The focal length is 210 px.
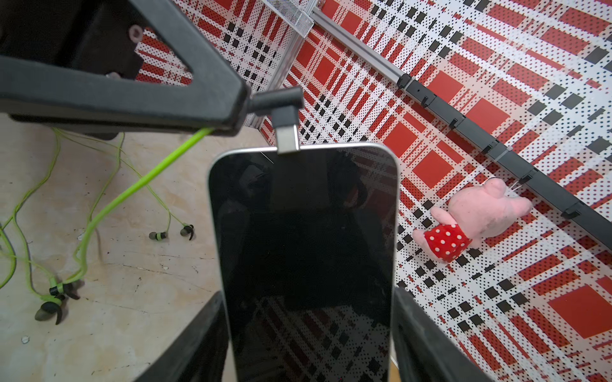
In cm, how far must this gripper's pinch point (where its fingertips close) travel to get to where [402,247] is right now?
59.6

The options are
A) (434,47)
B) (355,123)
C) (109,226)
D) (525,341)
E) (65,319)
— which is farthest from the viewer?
(355,123)

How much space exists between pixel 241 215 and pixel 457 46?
67.2 centimetres

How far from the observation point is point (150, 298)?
31.3 centimetres

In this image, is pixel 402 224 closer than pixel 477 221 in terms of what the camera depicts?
No

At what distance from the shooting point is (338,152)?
0.256 ft

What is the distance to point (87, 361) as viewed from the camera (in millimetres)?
242

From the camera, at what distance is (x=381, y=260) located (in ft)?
0.28

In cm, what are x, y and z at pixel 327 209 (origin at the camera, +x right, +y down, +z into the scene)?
(0.7, 0.8, 8.1)

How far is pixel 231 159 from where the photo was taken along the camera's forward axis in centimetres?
7.6

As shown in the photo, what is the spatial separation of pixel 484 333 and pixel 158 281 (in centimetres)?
68.0

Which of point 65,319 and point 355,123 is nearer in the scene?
point 65,319

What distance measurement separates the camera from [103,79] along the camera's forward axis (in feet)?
0.20

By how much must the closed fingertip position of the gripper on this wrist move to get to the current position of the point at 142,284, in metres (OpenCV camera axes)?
(-0.248, 0.083, 0.224)

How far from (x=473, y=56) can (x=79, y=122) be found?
0.68 metres

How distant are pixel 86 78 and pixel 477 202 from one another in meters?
0.53

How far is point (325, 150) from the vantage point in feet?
0.26

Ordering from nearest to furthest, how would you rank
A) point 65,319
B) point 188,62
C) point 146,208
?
point 188,62 < point 65,319 < point 146,208

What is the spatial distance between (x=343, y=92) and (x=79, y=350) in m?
0.77

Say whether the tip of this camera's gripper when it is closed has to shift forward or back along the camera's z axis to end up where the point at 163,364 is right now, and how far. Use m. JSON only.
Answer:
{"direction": "back", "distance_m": 0.036}

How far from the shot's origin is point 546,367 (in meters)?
0.43

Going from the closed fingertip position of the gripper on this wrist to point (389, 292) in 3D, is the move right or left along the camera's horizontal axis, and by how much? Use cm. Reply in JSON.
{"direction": "right", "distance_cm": 3.2}

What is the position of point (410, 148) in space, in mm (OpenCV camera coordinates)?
(282, -101, 593)

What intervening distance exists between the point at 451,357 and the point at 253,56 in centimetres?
89.7

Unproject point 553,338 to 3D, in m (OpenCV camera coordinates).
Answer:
(0.481, 0.277, 0.420)

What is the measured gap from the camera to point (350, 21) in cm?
70.5
